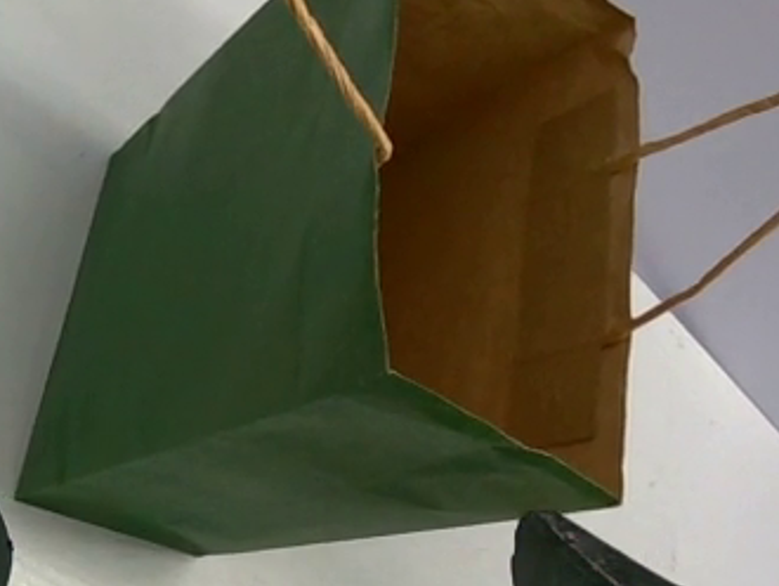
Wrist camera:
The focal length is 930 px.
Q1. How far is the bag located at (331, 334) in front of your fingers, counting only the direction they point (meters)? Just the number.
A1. 0.110

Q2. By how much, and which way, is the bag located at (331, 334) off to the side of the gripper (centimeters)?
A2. right 1.7

